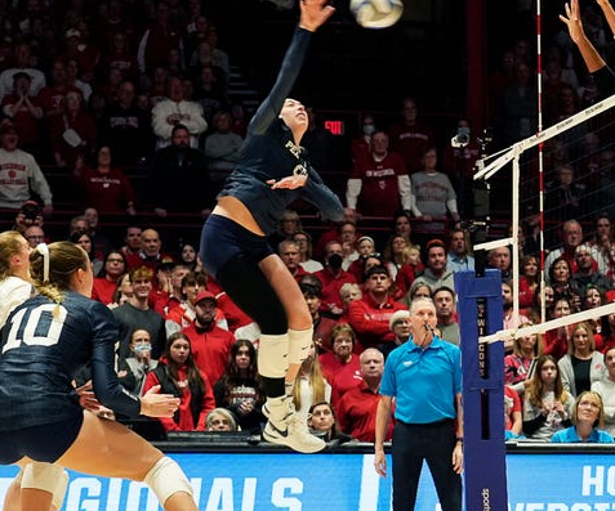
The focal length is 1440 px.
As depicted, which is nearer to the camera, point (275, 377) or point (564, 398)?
point (275, 377)

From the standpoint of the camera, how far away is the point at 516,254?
923 centimetres

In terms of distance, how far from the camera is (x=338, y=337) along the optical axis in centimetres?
1290

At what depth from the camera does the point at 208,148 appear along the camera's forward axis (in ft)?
56.3

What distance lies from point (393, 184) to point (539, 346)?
15.2 ft

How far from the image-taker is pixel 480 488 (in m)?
10.0

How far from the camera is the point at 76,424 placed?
7.68 metres

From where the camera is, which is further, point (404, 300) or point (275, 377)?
point (404, 300)

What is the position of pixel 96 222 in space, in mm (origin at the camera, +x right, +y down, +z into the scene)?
(-2224, -352, 15236)

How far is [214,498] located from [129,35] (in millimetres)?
9265

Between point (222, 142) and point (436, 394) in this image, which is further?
point (222, 142)

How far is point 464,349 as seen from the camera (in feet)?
33.3

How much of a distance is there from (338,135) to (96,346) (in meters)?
10.7

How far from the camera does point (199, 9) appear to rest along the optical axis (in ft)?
63.9

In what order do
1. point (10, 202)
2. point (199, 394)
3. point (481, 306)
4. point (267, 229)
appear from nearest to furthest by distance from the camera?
point (267, 229) → point (481, 306) → point (199, 394) → point (10, 202)

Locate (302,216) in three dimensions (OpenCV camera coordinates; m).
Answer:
(-0.06, -0.46, 17.33)

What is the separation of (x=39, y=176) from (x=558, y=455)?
726cm

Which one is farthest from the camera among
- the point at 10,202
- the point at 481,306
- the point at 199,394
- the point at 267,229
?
the point at 10,202

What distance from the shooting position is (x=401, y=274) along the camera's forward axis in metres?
15.0

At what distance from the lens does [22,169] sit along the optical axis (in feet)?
52.4

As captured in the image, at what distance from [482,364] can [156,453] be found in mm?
3055

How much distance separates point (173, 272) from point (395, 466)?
431 cm

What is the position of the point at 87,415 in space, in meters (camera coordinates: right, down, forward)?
(-1.19, 0.87, 7.82)
